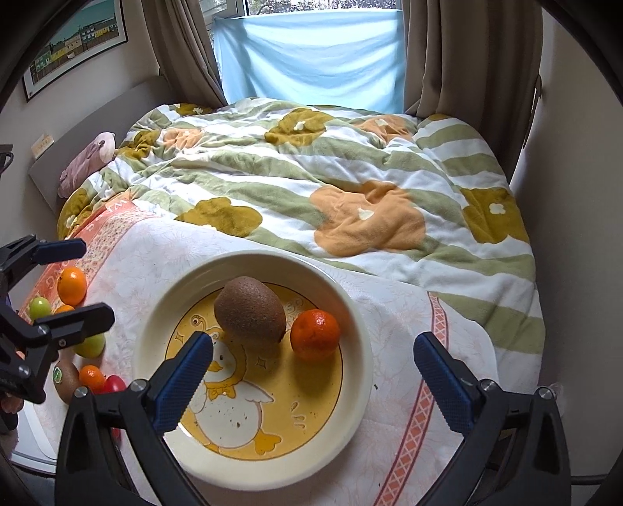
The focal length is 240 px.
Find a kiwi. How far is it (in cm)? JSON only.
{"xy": [247, 310], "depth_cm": 16.7}
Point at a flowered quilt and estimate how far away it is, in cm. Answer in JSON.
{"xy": [399, 197], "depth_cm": 52.9}
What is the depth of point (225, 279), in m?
0.219
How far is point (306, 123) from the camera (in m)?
0.722
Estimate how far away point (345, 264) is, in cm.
46.1
